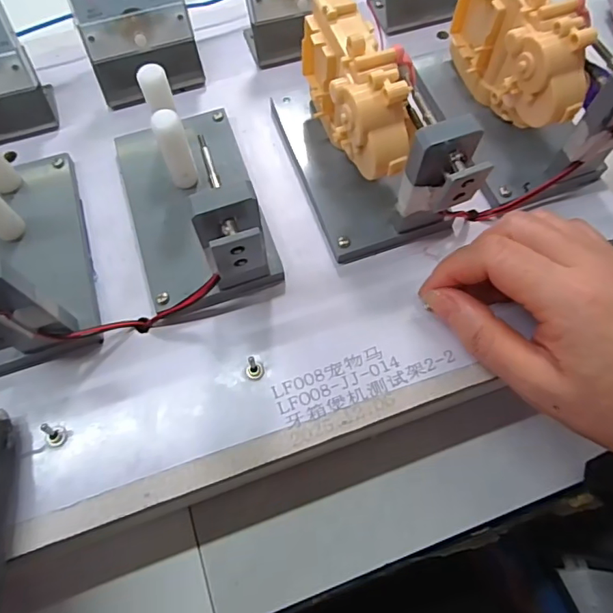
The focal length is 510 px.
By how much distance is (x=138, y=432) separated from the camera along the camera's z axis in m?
0.245

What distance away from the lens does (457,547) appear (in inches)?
11.89

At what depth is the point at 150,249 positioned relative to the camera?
0.882 feet

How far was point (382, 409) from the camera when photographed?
0.248 metres

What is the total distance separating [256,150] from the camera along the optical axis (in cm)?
30.2

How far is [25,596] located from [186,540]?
0.085 metres

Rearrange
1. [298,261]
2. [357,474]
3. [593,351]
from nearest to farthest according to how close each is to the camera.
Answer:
[593,351] < [298,261] < [357,474]

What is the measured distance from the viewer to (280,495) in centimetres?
30.0

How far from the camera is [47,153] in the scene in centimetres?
30.2

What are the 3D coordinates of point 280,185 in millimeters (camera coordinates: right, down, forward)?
(-15, -72, 294)

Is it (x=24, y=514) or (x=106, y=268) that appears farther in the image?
(x=106, y=268)

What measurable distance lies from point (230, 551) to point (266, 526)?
0.023 metres

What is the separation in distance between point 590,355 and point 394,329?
0.087 m

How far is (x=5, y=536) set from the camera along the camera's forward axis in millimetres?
224

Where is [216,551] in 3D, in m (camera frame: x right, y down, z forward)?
(-0.050, 0.134, 0.292)

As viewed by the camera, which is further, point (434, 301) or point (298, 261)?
point (298, 261)

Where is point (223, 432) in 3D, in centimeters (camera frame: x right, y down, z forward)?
(-3.9, 5.9, 24.4)

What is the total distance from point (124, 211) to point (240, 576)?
0.211m

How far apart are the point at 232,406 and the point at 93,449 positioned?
0.067m

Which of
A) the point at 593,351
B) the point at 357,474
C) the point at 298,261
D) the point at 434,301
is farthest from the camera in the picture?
the point at 357,474

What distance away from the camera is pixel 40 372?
0.251m

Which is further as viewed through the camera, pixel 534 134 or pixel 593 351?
pixel 534 134
